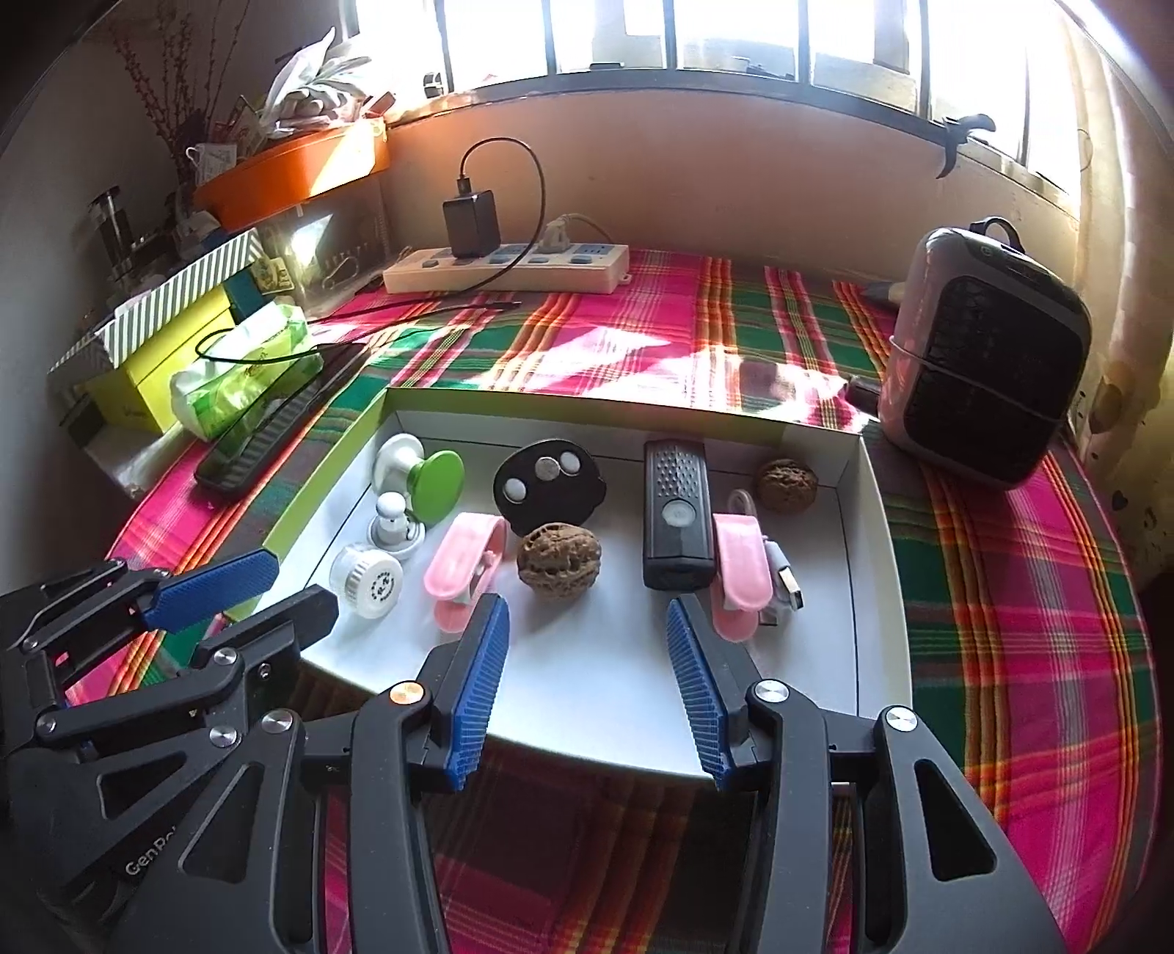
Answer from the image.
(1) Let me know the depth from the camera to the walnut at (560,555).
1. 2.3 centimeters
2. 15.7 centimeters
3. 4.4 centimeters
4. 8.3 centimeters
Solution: 2.
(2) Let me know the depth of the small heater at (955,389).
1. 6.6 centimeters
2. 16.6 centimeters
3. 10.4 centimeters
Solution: 2.
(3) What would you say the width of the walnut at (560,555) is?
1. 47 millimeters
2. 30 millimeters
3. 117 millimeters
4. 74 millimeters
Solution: 2.
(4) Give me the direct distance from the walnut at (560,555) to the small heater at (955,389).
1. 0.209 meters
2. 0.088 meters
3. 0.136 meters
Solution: 1.
